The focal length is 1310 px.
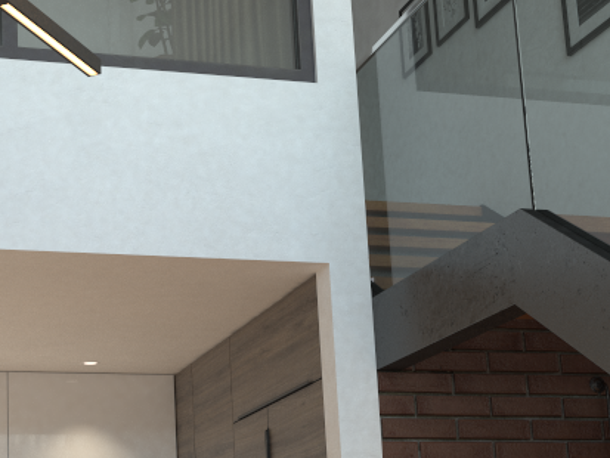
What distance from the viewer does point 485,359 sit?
4936mm

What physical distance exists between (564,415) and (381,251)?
0.93 meters

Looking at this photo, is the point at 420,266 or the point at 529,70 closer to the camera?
the point at 529,70

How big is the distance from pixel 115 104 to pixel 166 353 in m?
1.80

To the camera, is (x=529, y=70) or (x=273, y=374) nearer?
(x=529, y=70)

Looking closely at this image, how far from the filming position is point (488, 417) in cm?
489

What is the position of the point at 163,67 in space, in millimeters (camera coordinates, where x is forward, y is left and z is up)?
(4842, 521, 590)

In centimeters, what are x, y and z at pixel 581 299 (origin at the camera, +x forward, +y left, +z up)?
(360, -73, -19)

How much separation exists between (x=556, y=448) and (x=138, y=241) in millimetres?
1730

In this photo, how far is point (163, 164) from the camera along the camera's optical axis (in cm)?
470

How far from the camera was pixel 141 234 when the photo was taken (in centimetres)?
459

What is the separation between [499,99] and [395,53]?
2.66 feet

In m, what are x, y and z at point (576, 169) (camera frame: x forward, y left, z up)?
(3.74, -0.74, 0.16)

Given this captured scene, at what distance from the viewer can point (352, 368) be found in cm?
473

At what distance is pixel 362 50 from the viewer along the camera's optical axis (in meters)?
8.11

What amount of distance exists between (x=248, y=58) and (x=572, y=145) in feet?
5.28

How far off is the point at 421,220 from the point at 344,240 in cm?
38

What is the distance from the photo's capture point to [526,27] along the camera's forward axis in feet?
13.3

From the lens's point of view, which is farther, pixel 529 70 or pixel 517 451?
pixel 517 451

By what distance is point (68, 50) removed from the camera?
2029 mm

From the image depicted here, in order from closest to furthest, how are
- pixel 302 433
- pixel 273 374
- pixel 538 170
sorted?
pixel 538 170 < pixel 302 433 < pixel 273 374

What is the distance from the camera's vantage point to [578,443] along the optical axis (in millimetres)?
4976

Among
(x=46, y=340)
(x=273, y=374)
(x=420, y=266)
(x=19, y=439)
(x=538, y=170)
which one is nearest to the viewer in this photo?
(x=538, y=170)
